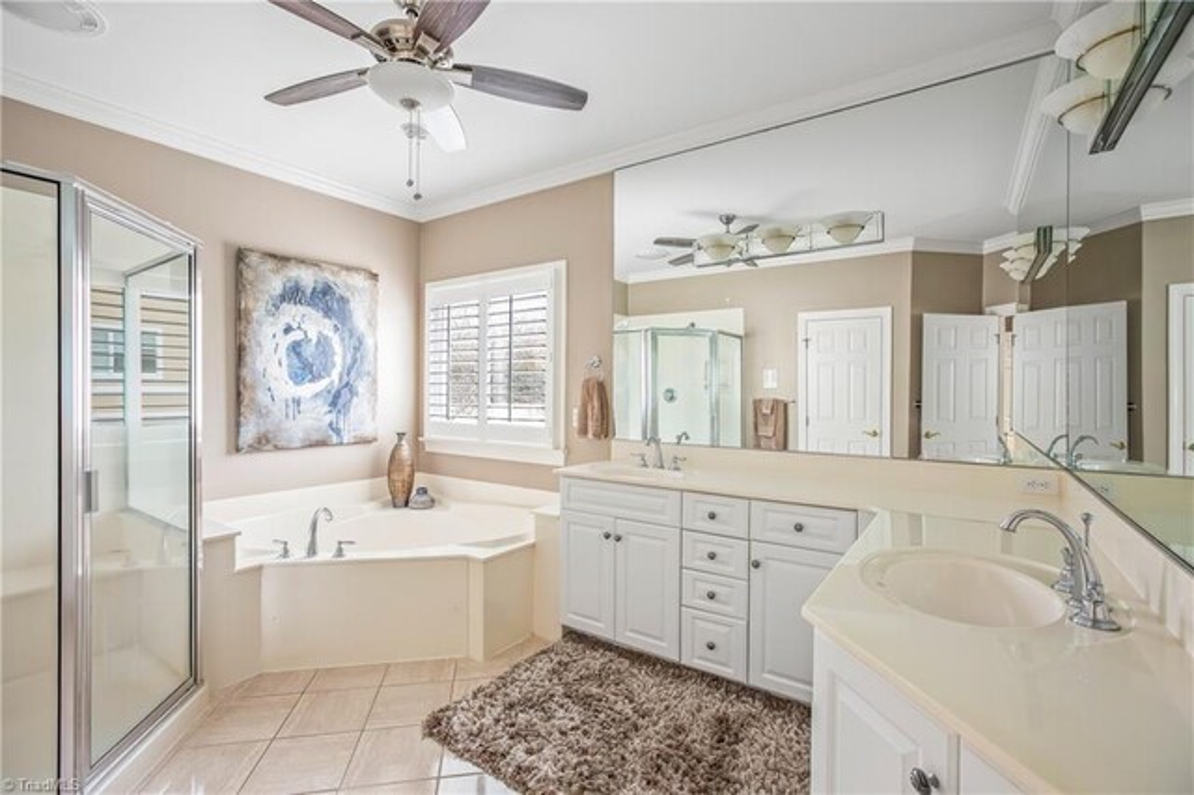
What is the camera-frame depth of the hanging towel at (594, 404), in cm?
305.4
